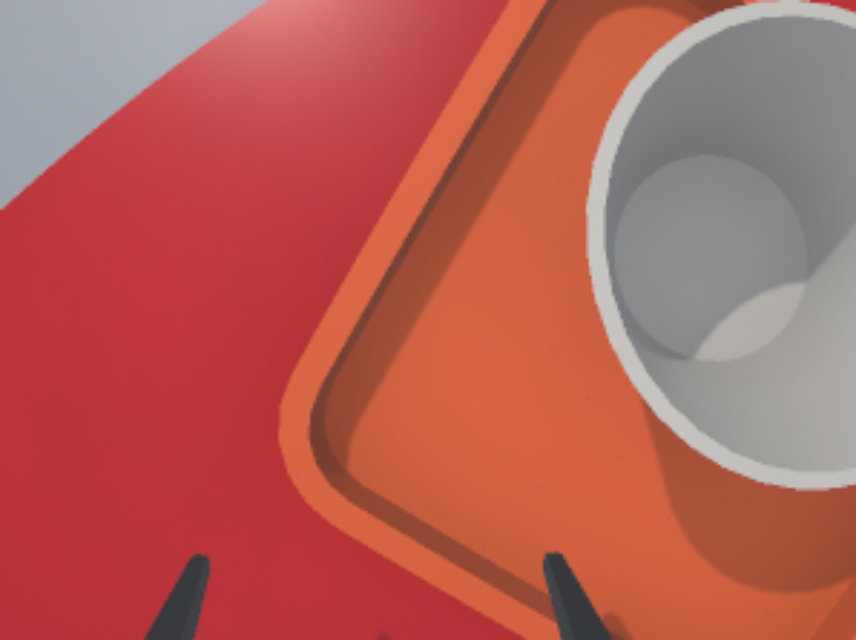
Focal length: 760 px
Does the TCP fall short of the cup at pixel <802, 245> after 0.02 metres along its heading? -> yes
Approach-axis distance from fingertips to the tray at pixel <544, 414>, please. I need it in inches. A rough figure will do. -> Approximately 2 inches.
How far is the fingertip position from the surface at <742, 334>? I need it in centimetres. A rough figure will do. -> My estimate: 11 centimetres.
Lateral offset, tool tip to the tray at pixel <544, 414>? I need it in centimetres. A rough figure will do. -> Maybe 4 centimetres right.
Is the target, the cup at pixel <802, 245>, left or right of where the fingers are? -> Confirmed: right.
